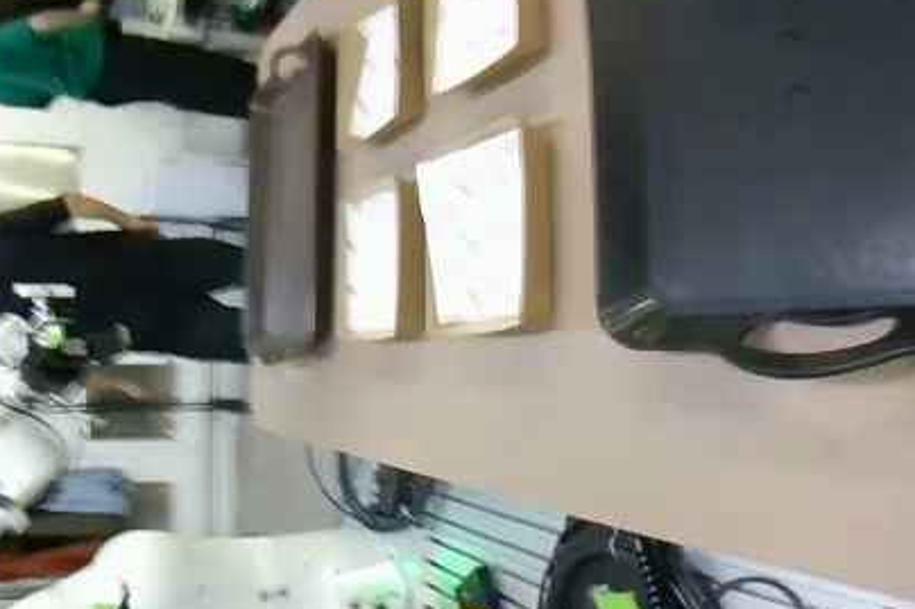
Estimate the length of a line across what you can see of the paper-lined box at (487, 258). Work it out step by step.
Actual span ≈ 14.7 cm
Edge pixels: (482, 138), (491, 334)
Apparent span = √((491 - 482)² + (334 - 138)²) = 196 px
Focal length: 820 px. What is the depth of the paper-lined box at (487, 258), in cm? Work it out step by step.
Depth = focal length · actual span / apparent span = 820 · 14.7 / 196 = 61.5 cm
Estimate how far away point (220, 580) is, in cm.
96.7
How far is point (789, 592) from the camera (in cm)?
50.3
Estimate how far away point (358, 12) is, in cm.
85.2
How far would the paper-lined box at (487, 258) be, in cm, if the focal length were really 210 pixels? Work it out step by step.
Depth = focal length · actual span / apparent span = 210 · 14.7 / 196 = 15.8 cm
